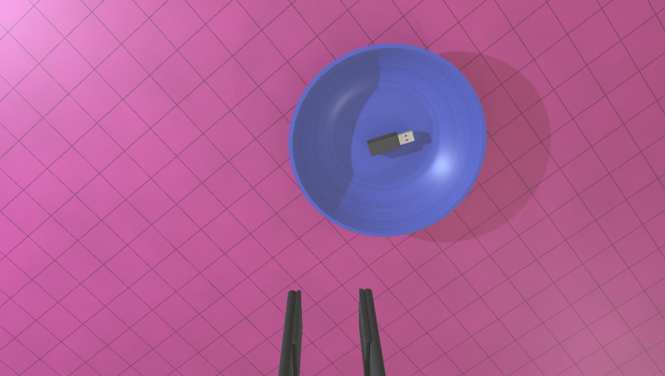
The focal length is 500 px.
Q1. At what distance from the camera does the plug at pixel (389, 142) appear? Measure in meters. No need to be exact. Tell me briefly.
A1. Along the camera's viewing axis, the plug at pixel (389, 142) is 0.39 meters out.

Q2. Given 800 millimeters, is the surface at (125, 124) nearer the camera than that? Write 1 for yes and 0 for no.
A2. 1

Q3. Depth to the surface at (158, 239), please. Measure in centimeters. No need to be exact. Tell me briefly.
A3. The camera is separated from the surface at (158, 239) by 43 centimeters.

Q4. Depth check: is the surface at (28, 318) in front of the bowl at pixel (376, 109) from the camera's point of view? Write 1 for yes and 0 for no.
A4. 0

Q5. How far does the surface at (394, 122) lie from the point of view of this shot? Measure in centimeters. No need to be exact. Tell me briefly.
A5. The distance between the lens and the surface at (394, 122) is 40 centimeters.

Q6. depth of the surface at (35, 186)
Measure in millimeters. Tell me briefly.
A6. Measured from the camera, the surface at (35, 186) is 416 millimeters away.

